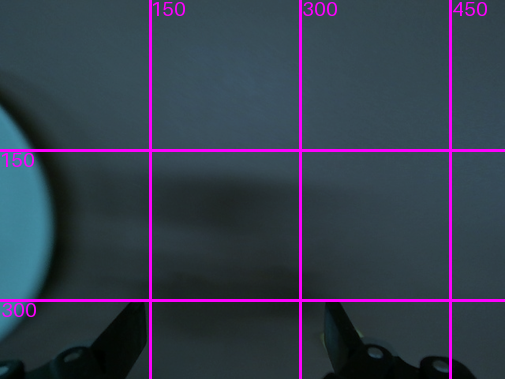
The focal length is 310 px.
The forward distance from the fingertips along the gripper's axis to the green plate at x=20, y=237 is 0.028m.
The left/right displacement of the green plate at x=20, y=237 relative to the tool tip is 0.137m to the left.
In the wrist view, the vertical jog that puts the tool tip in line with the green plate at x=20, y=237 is 0.032m up.
